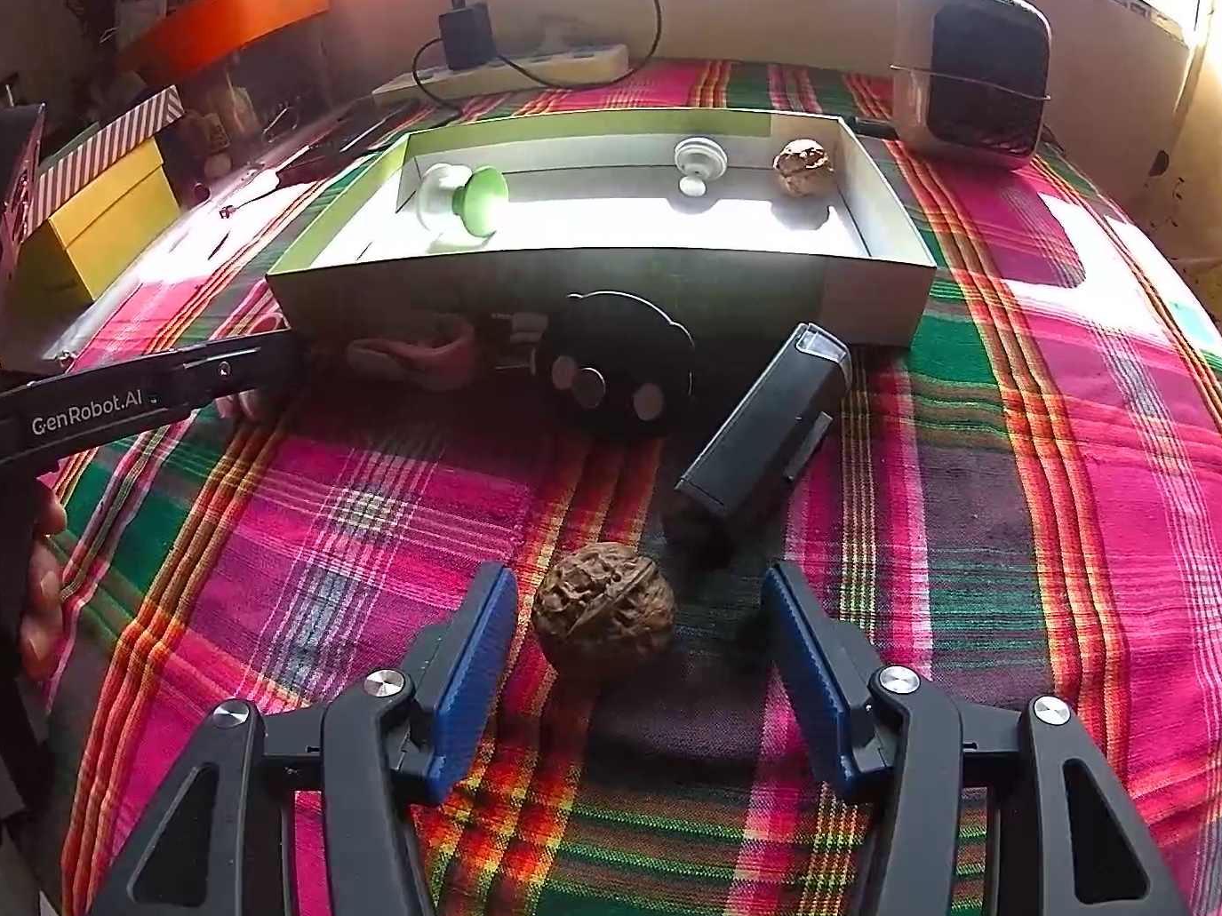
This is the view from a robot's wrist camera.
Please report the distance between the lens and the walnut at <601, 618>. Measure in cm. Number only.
10.1

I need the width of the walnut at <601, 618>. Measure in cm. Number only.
2.9

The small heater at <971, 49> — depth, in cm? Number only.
22.2

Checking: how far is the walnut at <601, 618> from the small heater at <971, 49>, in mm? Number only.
367

